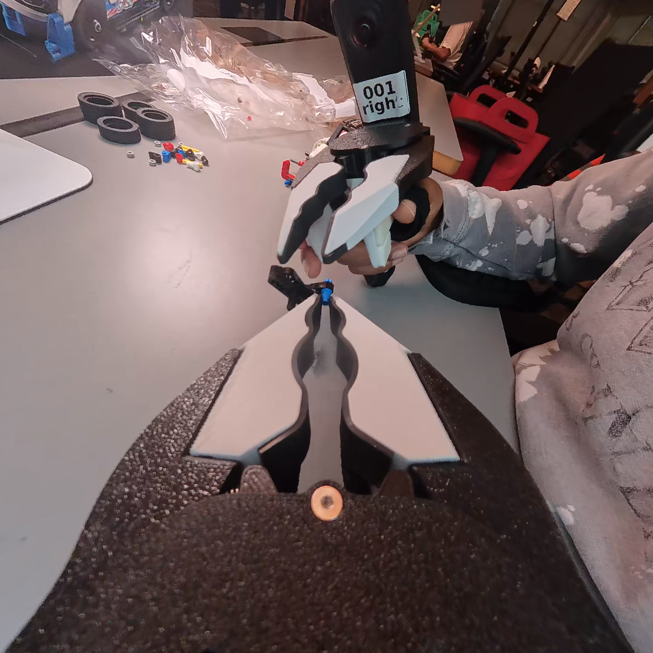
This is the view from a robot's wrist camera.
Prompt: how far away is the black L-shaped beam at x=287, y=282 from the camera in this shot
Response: 14.1 centimeters.

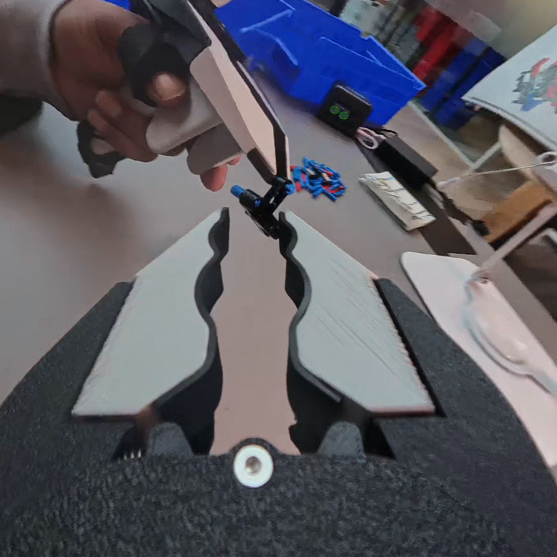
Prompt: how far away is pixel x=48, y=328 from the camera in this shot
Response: 18.2 centimeters.

